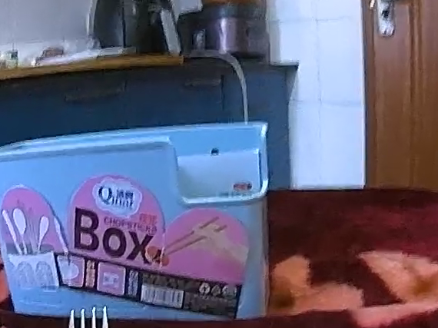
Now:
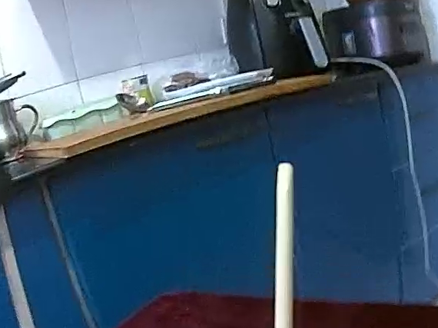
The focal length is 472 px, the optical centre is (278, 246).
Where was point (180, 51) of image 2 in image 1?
[48, 35]
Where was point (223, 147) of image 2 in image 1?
[87, 104]
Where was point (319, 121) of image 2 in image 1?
[169, 97]
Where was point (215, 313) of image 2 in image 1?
hidden
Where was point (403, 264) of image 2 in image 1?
hidden
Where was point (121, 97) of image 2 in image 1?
out of view
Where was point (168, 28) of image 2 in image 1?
[42, 12]
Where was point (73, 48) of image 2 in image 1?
out of view
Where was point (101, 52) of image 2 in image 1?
out of view
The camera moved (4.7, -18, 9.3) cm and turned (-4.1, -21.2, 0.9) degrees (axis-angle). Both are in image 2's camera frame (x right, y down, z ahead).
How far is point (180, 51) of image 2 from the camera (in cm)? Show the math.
In image 1: (48, 35)
Lens distortion: too large to triangulate
Depth by eye: about 131.7 cm
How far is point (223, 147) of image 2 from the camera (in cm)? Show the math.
In image 1: (87, 104)
Lens distortion: too large to triangulate
Depth by eye: about 90.2 cm
